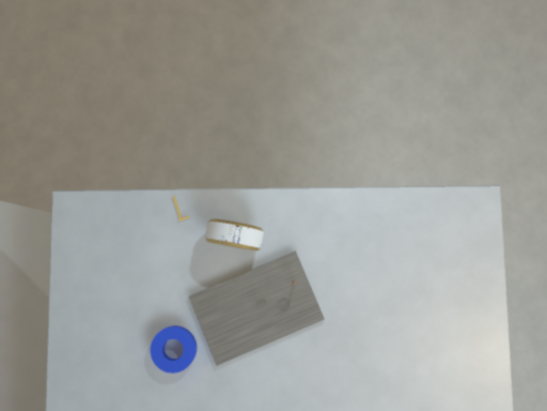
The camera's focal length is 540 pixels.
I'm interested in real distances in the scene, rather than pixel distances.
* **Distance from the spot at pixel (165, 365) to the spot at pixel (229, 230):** 9 inches
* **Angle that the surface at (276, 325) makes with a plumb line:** 90 deg
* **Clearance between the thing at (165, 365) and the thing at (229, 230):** 5 inches
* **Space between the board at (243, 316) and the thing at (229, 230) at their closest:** 1 inch
